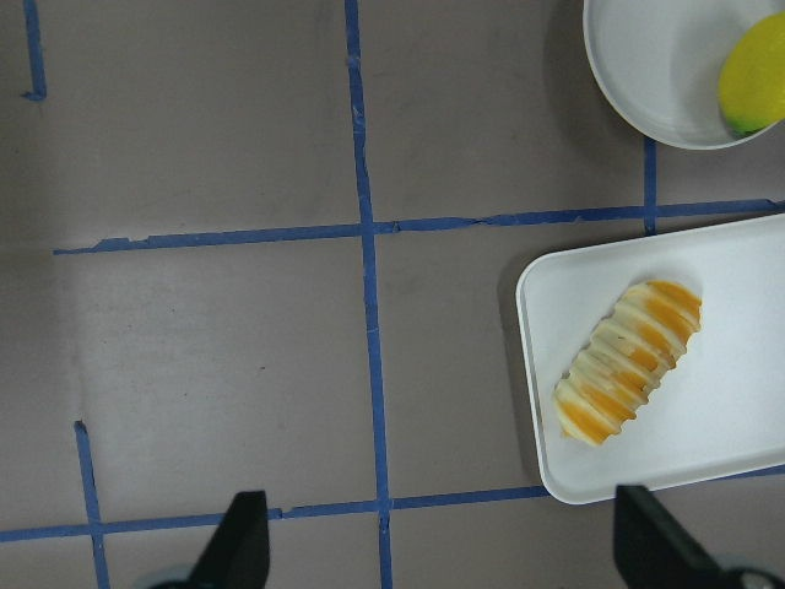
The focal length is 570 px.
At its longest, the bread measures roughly 6 inches.
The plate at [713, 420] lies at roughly 20 inches from the camera.
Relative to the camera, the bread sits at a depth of 17 inches.
